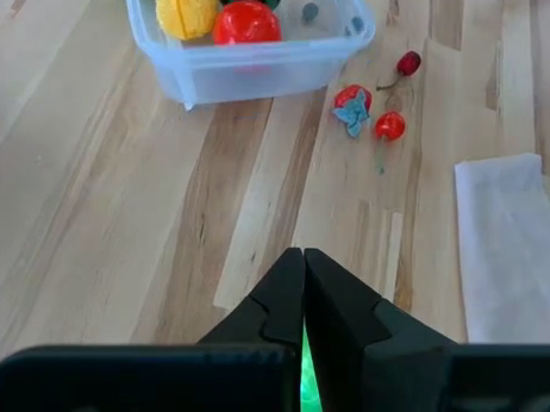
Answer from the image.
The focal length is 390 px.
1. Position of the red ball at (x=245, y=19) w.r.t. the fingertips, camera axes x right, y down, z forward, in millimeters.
(-32, -159, 187)
